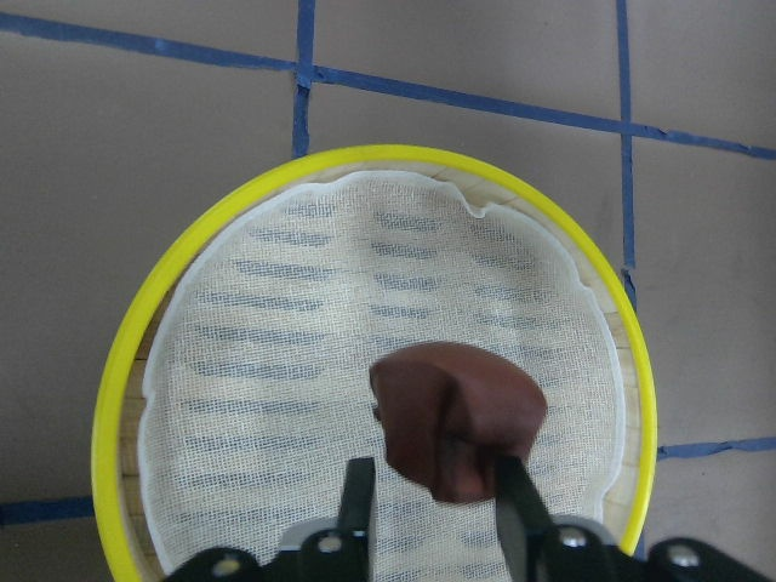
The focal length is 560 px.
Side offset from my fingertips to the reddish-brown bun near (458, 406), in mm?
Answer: Relative to the jaws, the side-to-side position of the reddish-brown bun near (458, 406) is 11 mm to the right.
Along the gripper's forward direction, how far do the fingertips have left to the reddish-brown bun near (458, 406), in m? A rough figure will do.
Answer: The axial distance from the jaws to the reddish-brown bun near (458, 406) is 0.04 m.
